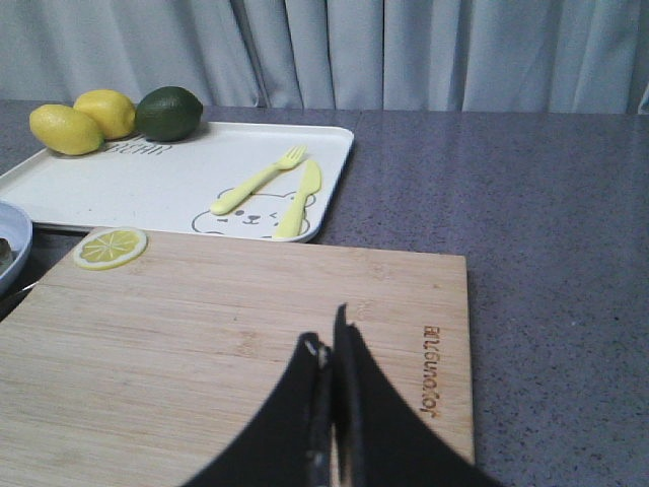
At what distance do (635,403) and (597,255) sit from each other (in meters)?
0.154

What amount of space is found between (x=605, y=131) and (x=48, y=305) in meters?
0.638

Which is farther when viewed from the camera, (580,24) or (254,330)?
(580,24)

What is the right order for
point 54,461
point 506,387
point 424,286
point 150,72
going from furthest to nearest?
point 150,72
point 424,286
point 506,387
point 54,461

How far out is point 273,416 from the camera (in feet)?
0.258

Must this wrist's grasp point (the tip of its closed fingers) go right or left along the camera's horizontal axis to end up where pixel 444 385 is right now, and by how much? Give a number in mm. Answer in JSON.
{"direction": "right", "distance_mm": 69}

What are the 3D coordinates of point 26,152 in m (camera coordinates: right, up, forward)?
(-0.373, 0.100, 0.639)

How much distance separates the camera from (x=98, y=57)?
0.781 metres

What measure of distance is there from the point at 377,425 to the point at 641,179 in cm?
56.1

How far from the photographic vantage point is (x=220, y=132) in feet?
2.200

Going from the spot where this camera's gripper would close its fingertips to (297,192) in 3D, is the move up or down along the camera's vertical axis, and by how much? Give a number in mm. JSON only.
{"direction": "up", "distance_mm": 73}

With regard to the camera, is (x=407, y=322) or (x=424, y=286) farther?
(x=424, y=286)

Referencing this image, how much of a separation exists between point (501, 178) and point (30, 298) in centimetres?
45.5

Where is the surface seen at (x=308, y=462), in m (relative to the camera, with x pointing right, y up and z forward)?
(-0.002, -0.030, 0.066)

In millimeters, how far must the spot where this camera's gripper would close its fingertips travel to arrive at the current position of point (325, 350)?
17

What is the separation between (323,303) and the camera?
357mm

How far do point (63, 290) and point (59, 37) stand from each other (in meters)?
0.563

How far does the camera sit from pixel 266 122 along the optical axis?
715 mm

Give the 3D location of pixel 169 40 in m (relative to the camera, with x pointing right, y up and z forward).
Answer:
(-0.222, 0.281, 0.739)

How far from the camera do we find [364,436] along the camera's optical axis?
0.072 m

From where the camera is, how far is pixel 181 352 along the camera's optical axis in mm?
325

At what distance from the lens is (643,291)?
0.378 m

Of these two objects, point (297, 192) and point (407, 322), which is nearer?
point (407, 322)

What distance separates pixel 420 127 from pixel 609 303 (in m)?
0.363

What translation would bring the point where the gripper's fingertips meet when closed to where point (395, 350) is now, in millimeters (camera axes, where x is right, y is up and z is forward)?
(44, -43, 200)

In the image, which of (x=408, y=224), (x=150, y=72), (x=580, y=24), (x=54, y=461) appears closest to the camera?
(x=54, y=461)

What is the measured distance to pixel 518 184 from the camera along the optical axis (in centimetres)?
52.5
